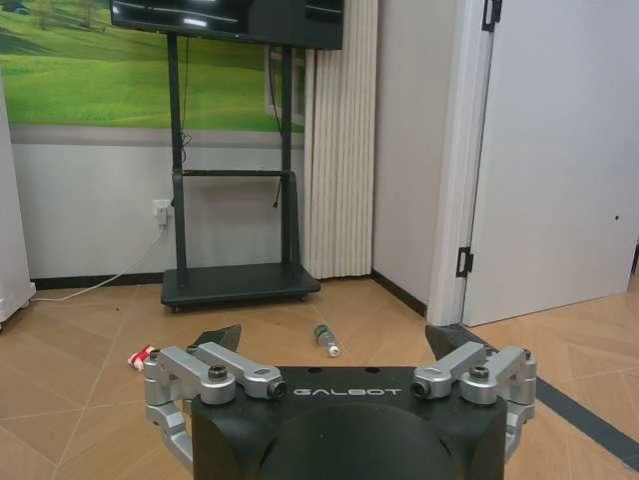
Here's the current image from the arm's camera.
Depth to the surface at (346, 355), please. Give it in feet. Leave out the unit. 4.6
Depth to the surface at (372, 313), please. Give it in feet. Leave out the unit. 5.8
Depth to the surface at (354, 56), please. Give it in feet. Leave out the unit. 6.2
Depth to the surface at (605, 60), please. Give it in feet. Leave out the unit. 5.4
Depth to the surface at (284, 208), please. Give it in feet. Leave out the unit. 6.7
Depth to the surface at (104, 419), please. Give it in feet. Leave out the unit. 3.4
